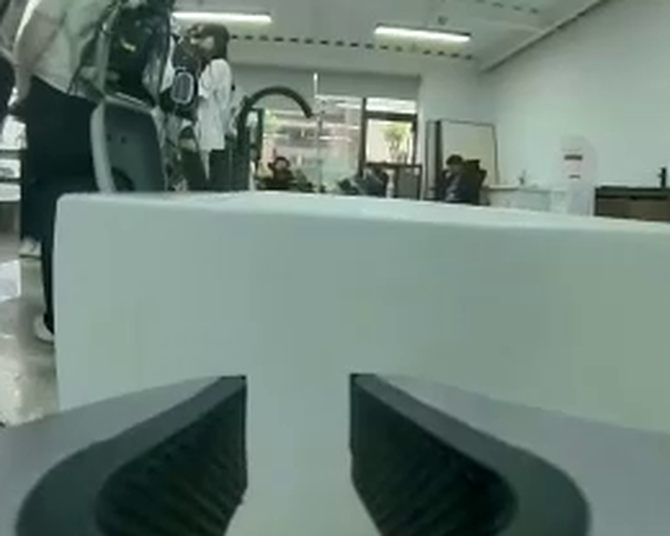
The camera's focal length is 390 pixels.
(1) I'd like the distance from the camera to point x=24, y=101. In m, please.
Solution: 0.99
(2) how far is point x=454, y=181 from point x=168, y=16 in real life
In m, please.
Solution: 4.30
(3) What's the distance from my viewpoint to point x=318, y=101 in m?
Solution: 5.05
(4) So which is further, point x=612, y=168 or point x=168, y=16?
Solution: point x=612, y=168
